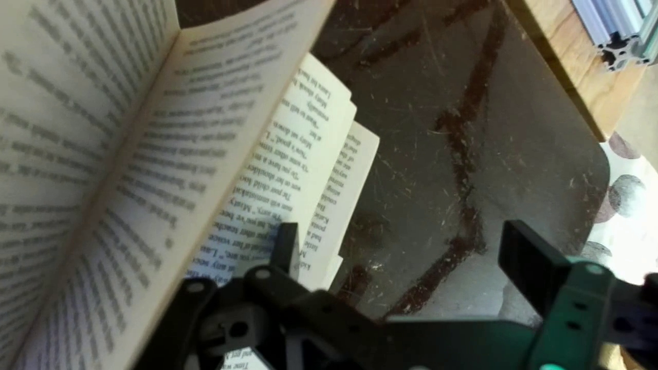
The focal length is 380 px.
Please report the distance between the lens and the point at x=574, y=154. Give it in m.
0.347m.
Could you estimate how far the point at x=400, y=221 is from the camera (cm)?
25.6cm.
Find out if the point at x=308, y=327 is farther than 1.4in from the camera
Yep.
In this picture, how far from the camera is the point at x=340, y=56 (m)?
0.227m.
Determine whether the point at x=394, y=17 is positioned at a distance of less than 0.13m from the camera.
Nope.
